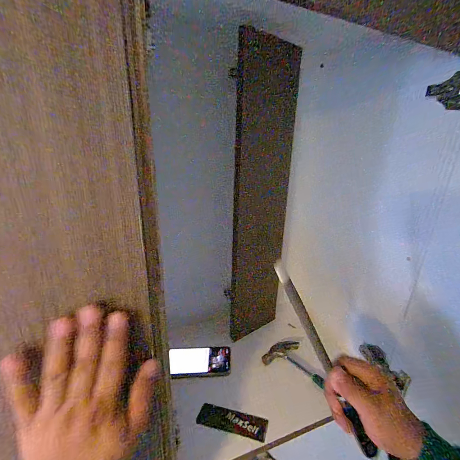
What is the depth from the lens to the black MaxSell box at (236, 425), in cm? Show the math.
Opposite edges: (198, 412), (267, 432)
True size across the view ~ 13.6 cm
Size in pixels = sqrt((267 - 198)**2 + (432 - 412)**2) = 72 px
Focal length ~ 270 px
Depth = focal length * true size / size in pixels = 270 * 13.6 / 72 = 51.0 cm
